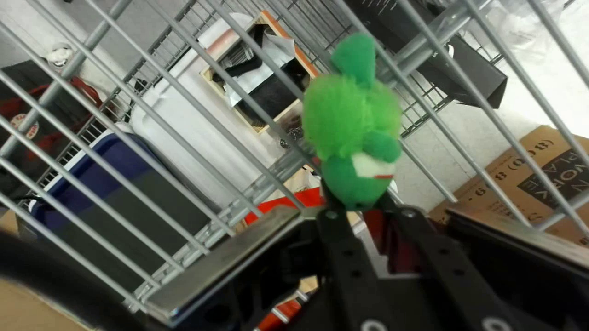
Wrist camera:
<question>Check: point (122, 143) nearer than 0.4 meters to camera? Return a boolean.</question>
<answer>False</answer>
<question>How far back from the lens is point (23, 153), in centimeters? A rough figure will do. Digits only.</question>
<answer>86</answer>
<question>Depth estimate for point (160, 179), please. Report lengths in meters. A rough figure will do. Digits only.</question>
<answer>0.61</answer>
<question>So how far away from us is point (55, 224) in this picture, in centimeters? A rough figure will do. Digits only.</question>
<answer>65</answer>
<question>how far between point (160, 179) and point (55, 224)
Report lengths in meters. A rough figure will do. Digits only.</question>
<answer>0.24</answer>
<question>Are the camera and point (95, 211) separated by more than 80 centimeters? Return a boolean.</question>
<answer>False</answer>
